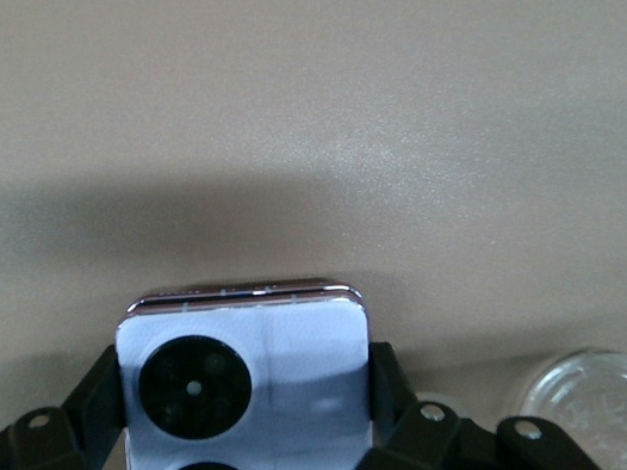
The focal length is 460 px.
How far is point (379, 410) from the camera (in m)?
0.133
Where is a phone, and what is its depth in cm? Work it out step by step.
Position in the image: (244, 378)
Edges: (123, 383), (367, 374)
Apparent size = √((367 − 123)² + (383 − 374)²) = 244 px
Actual size ≈ 7.2 cm
Depth = focal length × actual size ÷ apparent size = 460 × 7.2 ÷ 244 = 13.6 cm
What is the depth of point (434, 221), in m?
0.160
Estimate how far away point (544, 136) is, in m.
0.161
